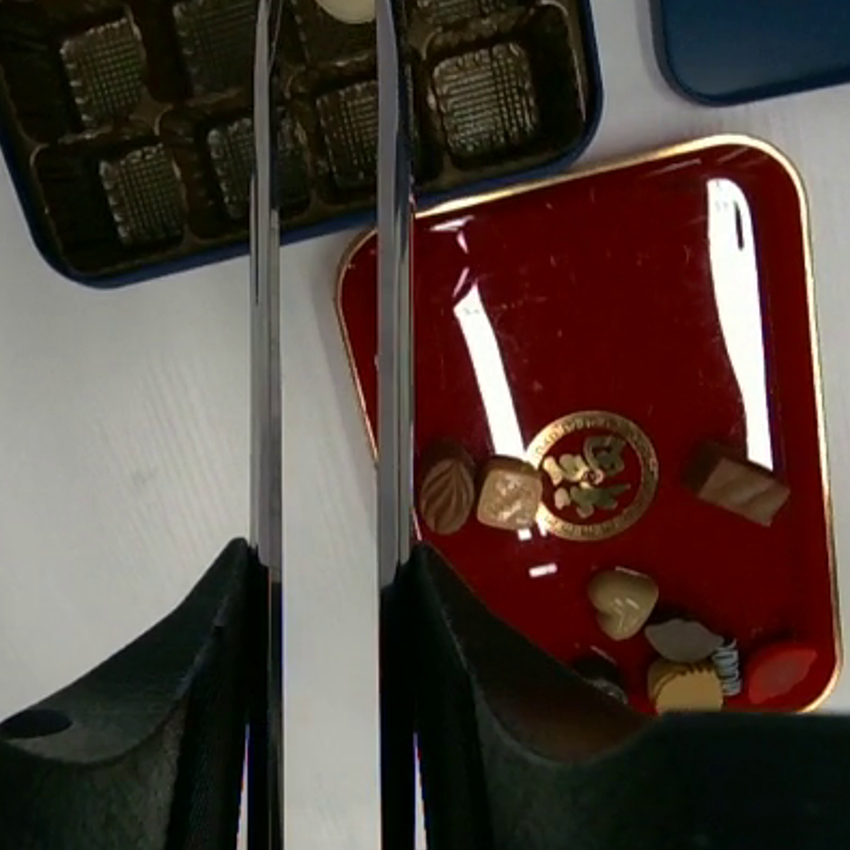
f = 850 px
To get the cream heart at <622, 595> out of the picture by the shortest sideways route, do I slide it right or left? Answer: right
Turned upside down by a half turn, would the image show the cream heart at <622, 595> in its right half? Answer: no
